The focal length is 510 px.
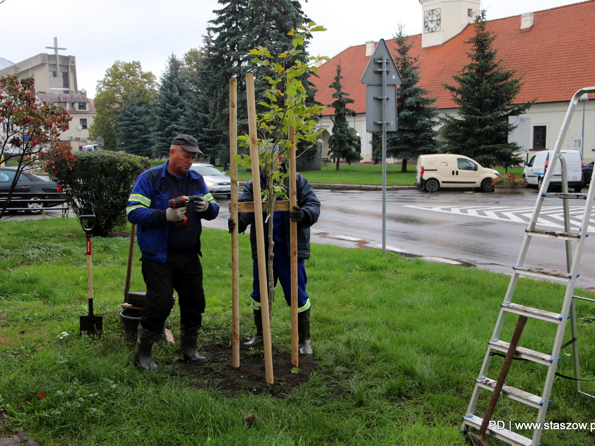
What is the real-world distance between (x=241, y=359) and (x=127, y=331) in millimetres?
1103

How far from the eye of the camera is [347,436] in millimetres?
3223

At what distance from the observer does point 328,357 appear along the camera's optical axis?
441 cm

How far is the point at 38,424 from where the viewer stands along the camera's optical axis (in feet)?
10.5

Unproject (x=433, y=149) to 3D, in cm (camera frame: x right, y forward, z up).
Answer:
(847, 3234, 462)

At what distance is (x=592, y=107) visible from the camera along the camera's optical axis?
32181 mm

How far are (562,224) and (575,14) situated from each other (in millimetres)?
31934

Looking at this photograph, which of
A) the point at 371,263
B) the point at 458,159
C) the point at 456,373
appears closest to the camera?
the point at 456,373

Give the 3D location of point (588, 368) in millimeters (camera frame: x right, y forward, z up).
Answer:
(2362, 4242, -1185)

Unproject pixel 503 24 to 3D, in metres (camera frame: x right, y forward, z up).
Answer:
(16.59, 41.97, 16.03)

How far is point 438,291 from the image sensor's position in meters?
6.59

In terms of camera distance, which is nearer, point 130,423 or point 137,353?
point 130,423

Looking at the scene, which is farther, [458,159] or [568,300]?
[458,159]

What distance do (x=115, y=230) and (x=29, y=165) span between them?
242 centimetres

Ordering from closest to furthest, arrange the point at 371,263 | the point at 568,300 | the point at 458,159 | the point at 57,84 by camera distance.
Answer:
the point at 568,300
the point at 371,263
the point at 458,159
the point at 57,84

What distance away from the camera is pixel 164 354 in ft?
14.7

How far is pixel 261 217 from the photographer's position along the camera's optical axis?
3762 mm

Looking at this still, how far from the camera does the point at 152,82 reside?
62.7 metres

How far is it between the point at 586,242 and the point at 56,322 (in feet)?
33.5

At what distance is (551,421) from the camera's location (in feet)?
11.4

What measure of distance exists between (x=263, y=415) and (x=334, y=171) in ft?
113

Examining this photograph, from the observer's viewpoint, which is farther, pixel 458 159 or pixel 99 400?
pixel 458 159

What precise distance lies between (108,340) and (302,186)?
7.35 feet
